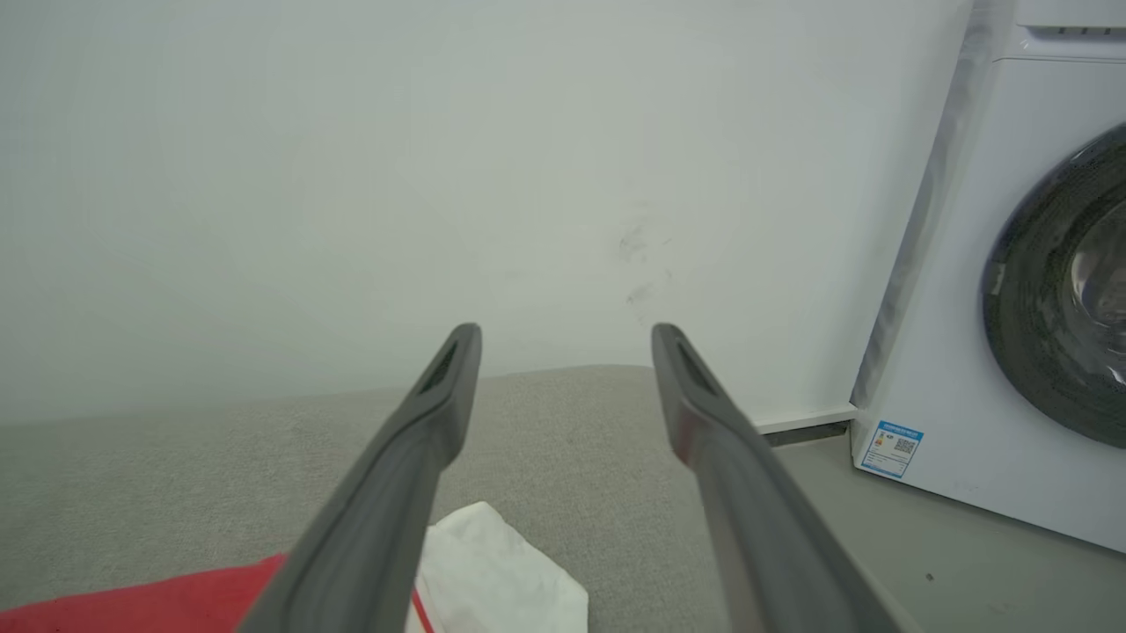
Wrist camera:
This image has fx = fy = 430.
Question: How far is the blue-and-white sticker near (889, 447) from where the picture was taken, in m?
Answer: 0.785m

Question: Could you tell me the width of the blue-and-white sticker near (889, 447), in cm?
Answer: 7.6cm

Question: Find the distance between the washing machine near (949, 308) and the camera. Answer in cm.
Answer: 67.8cm

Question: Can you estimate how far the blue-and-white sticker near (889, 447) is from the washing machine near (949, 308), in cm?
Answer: 28.2cm

